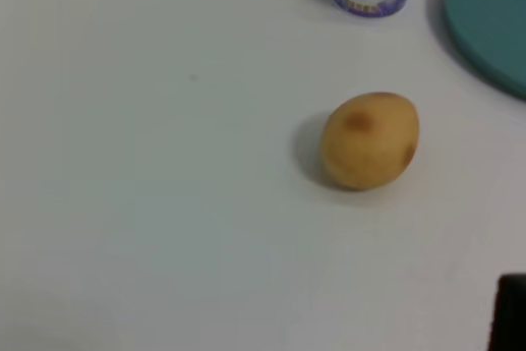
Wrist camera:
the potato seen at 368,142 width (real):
0.06 m
